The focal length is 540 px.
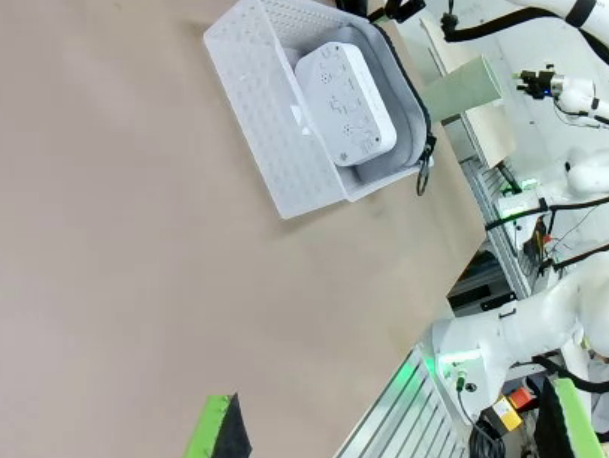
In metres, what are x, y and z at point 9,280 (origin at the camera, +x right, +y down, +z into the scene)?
(-0.159, 0.027, 0.262)

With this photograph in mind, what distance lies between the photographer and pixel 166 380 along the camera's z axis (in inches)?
12.83

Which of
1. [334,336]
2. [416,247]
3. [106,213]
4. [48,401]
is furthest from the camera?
[416,247]

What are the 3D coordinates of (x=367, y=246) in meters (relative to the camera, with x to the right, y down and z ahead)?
(0.072, 0.020, 0.617)

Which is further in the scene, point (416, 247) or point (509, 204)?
point (509, 204)

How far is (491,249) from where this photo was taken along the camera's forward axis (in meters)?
2.140

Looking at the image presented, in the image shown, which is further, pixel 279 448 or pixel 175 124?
pixel 175 124

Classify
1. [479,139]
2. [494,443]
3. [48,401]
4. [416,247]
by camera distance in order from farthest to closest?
[479,139] > [494,443] > [416,247] > [48,401]

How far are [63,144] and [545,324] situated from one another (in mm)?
847

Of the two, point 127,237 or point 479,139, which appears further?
point 479,139

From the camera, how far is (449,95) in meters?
0.964

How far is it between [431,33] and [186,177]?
193.0 centimetres

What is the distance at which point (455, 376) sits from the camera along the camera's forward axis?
0.964 m

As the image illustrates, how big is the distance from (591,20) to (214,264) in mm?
567

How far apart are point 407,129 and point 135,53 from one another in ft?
1.091

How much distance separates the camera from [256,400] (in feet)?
1.256

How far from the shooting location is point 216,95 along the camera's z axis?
0.478m

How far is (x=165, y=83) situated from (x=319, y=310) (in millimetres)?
241

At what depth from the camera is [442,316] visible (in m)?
1.055

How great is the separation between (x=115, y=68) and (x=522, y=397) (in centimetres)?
102.7

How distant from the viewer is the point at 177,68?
0.443 m

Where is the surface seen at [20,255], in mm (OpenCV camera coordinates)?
(-157, 14, 272)

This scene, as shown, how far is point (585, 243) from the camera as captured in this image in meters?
3.188
